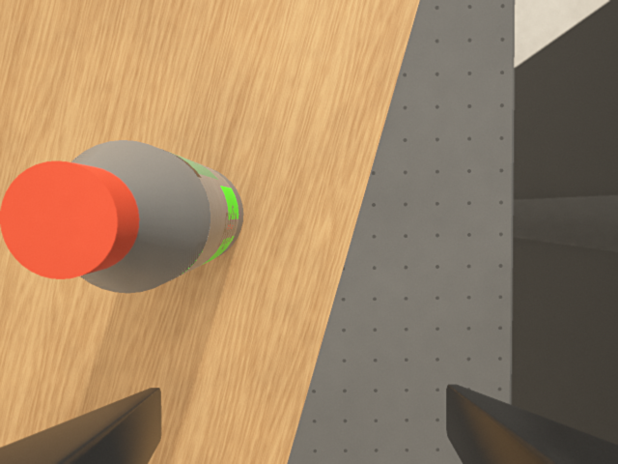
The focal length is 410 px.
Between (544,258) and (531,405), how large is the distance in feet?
1.034

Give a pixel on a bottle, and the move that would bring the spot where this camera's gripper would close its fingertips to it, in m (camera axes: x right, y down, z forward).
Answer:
(120, 217), offset (-0.047, -0.061, -0.025)

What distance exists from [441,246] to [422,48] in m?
0.105

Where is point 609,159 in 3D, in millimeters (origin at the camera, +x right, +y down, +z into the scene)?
(452, -108, 618)

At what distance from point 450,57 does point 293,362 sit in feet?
0.608

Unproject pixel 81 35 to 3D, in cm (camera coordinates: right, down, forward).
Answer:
(-12.1, -10.5, 21.9)

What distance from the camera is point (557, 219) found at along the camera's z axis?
705 millimetres

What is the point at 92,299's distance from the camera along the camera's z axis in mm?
227

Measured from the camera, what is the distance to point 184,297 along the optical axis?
22.6 cm

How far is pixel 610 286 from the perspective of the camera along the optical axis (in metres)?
0.620

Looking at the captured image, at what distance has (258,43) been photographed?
0.218 m

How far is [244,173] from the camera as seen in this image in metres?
0.222

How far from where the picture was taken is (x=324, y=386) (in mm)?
229

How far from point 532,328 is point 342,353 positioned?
0.773 m

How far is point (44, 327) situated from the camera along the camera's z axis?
228mm
